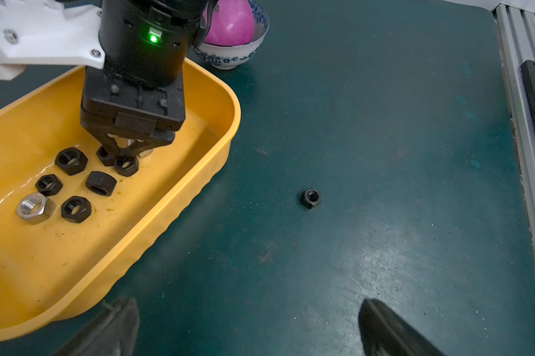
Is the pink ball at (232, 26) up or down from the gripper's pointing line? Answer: up
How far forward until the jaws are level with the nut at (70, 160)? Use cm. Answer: 16.7 cm
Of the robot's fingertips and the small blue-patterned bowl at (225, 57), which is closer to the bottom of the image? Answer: the robot's fingertips
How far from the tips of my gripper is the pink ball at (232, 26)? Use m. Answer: 0.281 m
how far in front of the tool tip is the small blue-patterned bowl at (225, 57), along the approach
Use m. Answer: 0.260 m
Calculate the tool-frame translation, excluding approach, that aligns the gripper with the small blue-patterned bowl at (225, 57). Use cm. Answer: 2.8 cm left / 8.2 cm up
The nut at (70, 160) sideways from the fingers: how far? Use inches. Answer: 7.3 in left
